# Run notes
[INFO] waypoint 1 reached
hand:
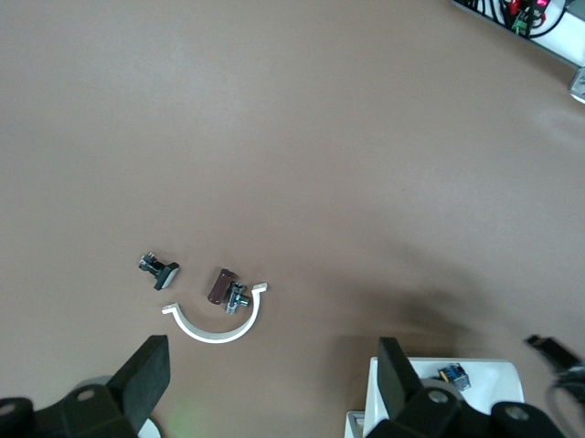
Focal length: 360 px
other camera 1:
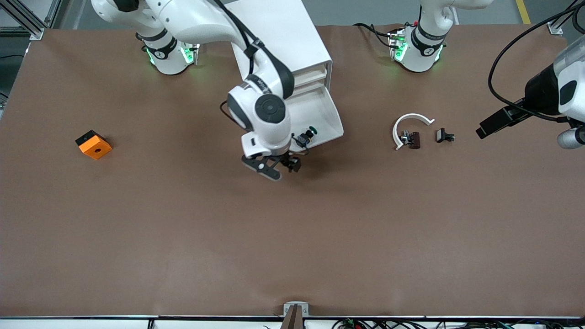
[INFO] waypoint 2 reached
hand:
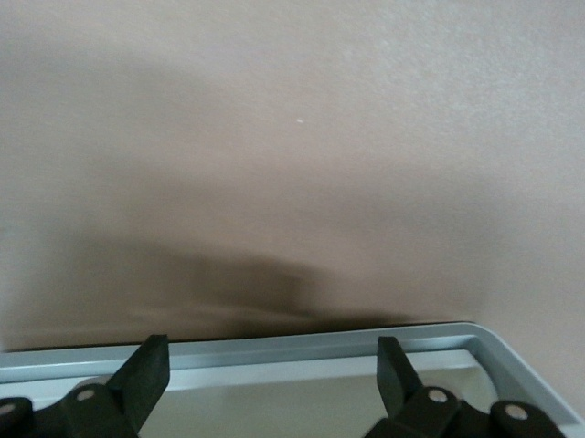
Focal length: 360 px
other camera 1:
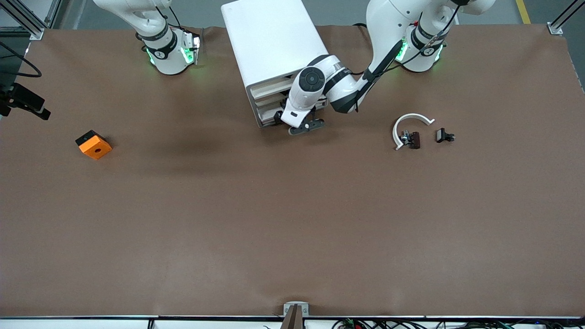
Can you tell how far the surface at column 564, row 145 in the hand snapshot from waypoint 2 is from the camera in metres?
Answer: ~0.17 m
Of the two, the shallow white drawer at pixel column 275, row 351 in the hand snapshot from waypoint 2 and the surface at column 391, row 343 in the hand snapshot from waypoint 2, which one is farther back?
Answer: the shallow white drawer at pixel column 275, row 351 in the hand snapshot from waypoint 2
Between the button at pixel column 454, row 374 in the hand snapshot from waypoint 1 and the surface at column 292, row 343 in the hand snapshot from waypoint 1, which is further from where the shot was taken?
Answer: the surface at column 292, row 343 in the hand snapshot from waypoint 1
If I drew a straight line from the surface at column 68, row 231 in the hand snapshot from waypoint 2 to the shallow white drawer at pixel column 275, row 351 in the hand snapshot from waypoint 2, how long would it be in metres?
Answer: ~0.12 m
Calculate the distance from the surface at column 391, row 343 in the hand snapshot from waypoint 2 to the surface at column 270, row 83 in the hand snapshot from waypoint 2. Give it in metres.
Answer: ~0.12 m
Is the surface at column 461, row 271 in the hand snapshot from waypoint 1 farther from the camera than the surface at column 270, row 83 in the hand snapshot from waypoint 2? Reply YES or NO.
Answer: YES
